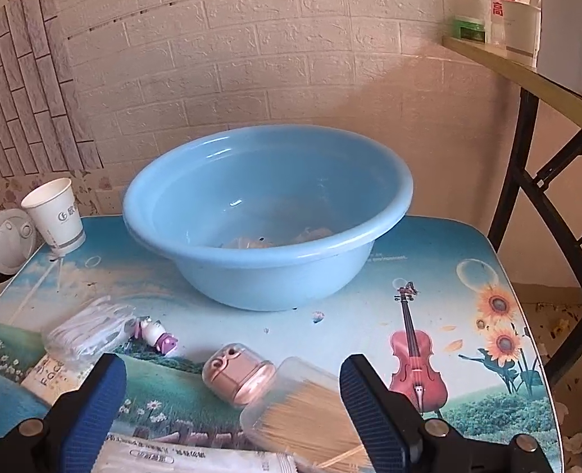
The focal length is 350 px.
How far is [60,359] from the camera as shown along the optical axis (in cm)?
21.4

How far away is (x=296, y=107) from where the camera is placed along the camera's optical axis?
2.424 ft

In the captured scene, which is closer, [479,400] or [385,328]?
[479,400]

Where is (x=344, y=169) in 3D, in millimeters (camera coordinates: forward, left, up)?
(375, -60, 74)

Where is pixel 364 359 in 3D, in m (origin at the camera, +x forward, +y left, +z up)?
(0.104, -0.025, -0.039)

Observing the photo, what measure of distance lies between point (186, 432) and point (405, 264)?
0.839 feet

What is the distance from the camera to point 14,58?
0.66m

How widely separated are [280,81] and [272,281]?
0.59 meters

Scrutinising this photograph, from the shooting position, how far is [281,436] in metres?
0.19

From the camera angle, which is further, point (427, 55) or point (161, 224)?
point (427, 55)

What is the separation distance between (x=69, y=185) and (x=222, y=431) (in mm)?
344

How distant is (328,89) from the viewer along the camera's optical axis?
2.307ft

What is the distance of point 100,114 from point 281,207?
68.1 cm

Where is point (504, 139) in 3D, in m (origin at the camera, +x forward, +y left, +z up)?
(0.691, -0.523, 0.240)

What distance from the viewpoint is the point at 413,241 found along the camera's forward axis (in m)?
0.37

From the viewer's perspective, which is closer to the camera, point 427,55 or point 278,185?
point 278,185

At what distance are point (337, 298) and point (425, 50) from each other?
1.972ft

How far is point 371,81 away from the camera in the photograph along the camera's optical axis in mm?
678

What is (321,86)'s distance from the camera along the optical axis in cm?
70.1

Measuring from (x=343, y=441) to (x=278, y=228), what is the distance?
249mm

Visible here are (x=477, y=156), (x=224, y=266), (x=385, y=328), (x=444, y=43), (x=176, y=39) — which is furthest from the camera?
(x=477, y=156)

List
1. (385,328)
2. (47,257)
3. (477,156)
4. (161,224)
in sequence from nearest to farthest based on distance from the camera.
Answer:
(385,328) < (161,224) < (47,257) < (477,156)

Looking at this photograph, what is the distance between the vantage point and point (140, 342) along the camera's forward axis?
265 millimetres
